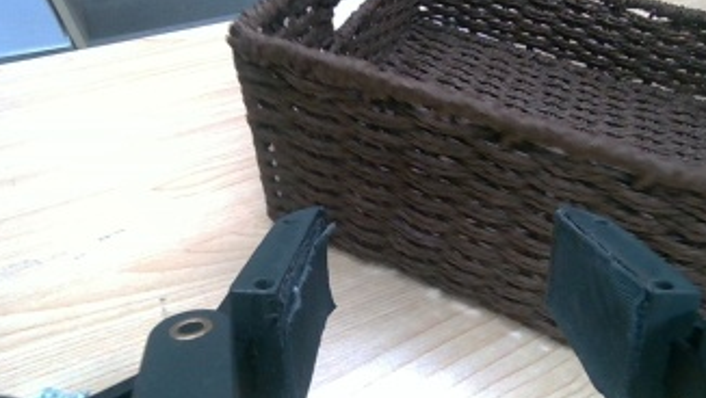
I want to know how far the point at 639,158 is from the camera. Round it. 0.16 m
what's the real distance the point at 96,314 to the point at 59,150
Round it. 0.14 m
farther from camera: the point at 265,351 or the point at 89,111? The point at 89,111
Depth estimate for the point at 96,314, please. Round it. 0.24 m
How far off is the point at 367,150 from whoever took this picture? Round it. 0.22 m
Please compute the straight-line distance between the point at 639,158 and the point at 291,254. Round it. 0.14 m
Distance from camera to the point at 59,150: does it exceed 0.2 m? Yes
